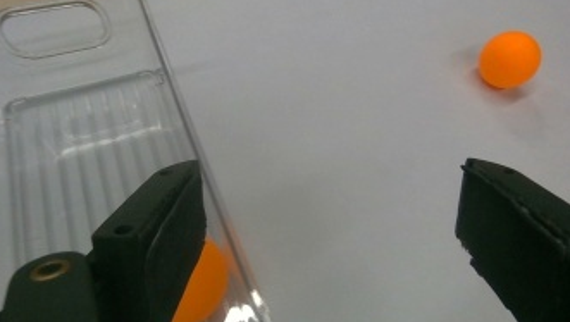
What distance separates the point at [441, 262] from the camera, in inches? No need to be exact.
8
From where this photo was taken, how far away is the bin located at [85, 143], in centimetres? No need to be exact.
23
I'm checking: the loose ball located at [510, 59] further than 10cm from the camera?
Yep
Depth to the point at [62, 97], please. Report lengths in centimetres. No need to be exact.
24
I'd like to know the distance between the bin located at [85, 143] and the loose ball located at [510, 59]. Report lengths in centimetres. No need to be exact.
28
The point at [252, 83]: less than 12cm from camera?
Nope
